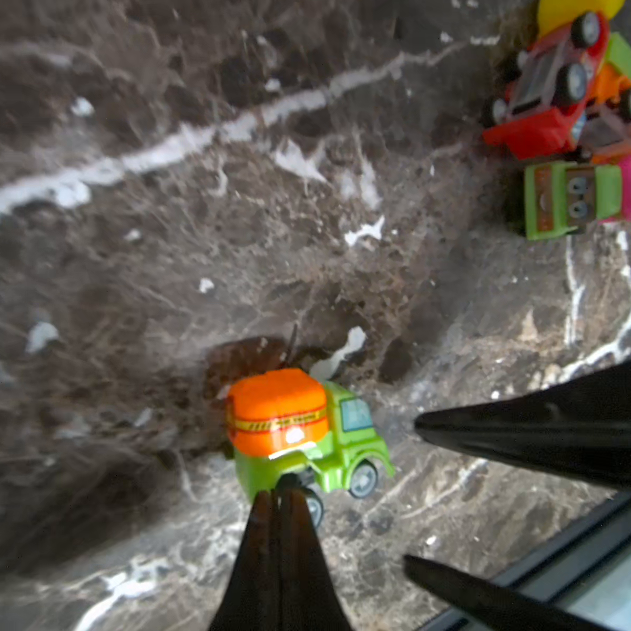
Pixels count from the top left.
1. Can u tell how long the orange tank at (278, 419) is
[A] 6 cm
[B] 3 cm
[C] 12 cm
B
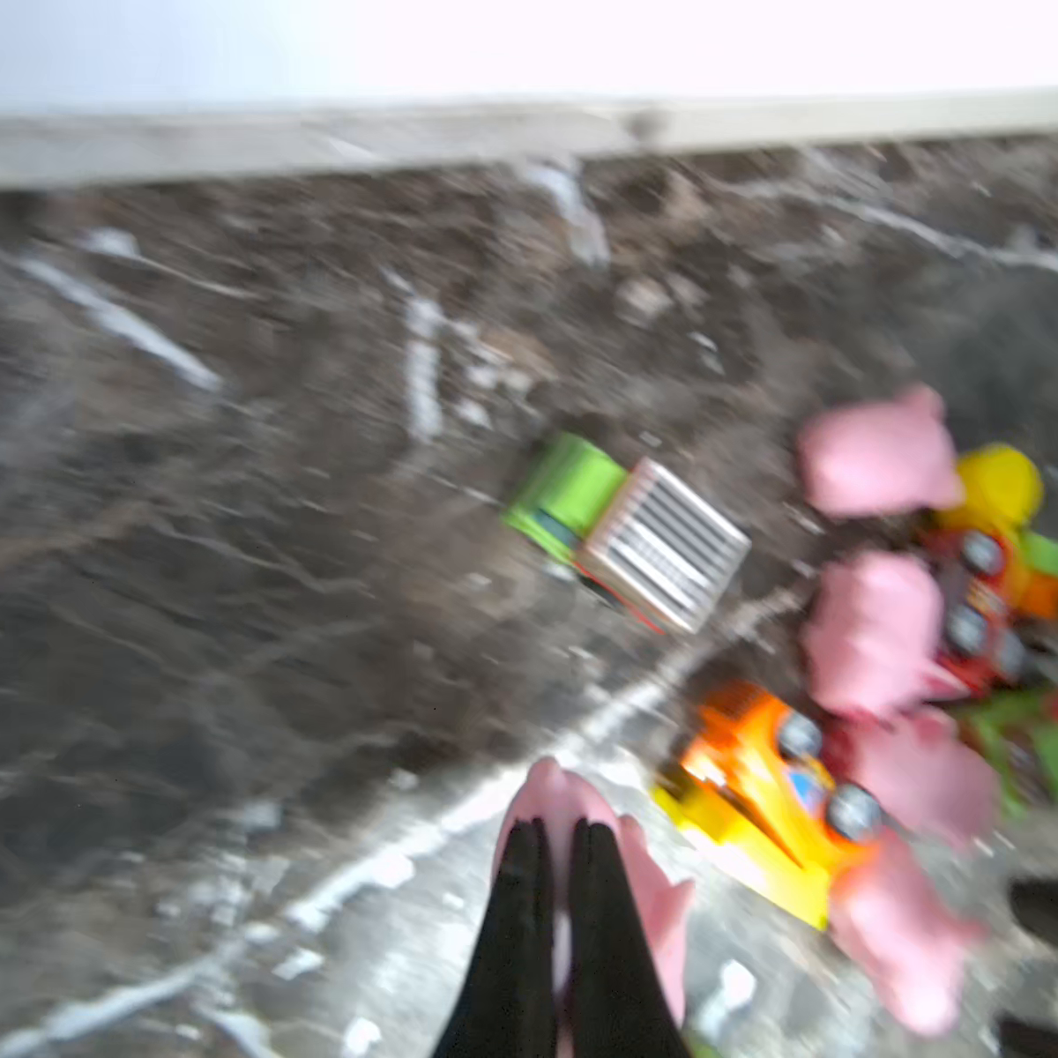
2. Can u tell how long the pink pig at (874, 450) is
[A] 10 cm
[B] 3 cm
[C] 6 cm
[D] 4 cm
D
